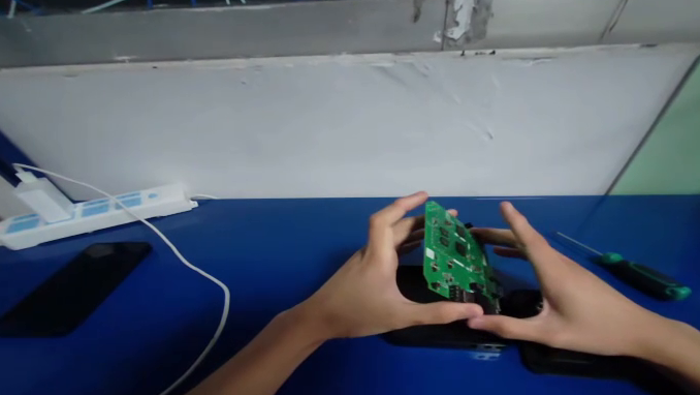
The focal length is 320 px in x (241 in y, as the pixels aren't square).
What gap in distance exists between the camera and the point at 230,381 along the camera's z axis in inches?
7.47

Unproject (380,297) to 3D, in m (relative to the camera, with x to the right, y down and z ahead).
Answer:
(0.021, 0.090, 0.209)

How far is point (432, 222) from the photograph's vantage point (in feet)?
0.769

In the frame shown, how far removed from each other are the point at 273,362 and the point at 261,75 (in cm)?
40.7

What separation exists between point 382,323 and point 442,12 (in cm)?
46.2

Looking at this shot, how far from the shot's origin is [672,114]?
0.402m

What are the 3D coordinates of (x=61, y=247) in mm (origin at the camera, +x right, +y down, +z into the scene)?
(-394, 94, 467)

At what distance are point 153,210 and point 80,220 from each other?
9.2cm

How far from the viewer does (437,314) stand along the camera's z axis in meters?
0.196

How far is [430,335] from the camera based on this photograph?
0.252 meters

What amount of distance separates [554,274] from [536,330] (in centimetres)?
5.3

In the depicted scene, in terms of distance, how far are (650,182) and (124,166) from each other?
0.807 metres

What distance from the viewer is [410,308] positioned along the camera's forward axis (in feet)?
0.657

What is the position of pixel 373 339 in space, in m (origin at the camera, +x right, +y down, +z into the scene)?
(0.020, 0.161, 0.254)

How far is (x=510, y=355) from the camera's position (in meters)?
0.234

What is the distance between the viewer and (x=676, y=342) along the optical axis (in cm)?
17.6

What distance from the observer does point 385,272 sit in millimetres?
217
